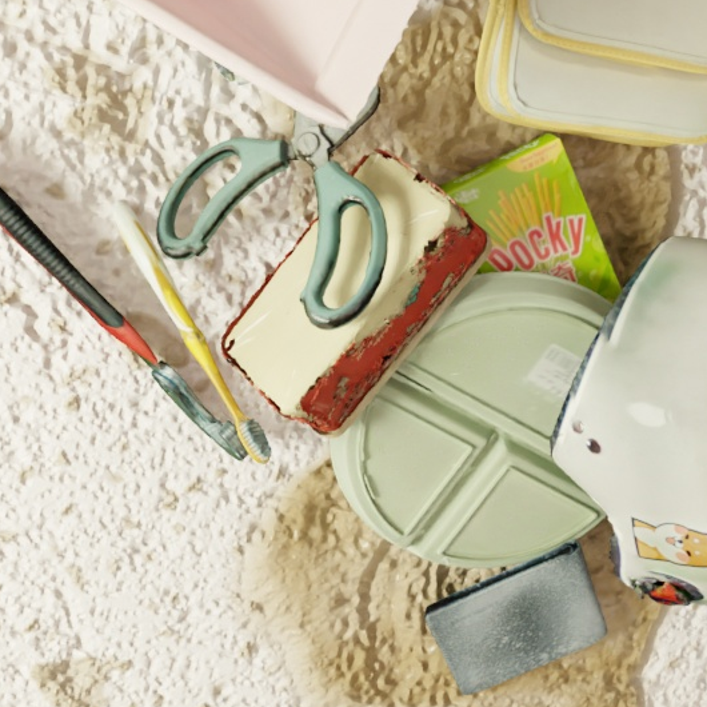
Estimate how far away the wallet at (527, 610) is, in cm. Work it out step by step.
Endpoints: (442, 654), (594, 588)
True size: about 11.9 cm
Size in the image = sqrt((594 - 442)^2 + (654 - 588)^2) = 166 px
Focal length: about 1220 px
Distance = focal length * true size / size in the image = 1220 * 11.9 / 166 = 87.5 cm
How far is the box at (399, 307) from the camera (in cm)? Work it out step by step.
Endpoints: (440, 189), (265, 398)
True size: about 17.0 cm
Size in the image = sqrt((440 - 265)^2 + (398 - 189)^2) = 273 px
Distance = focal length * true size / size in the image = 1220 * 17.0 / 273 = 76.0 cm
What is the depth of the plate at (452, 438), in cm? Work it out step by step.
Endpoints: (478, 274), (478, 567)
True size: about 19.9 cm
Size in the image = 567 - 274 = 293 px
Distance = focal length * true size / size in the image = 1220 * 19.9 / 293 = 82.9 cm
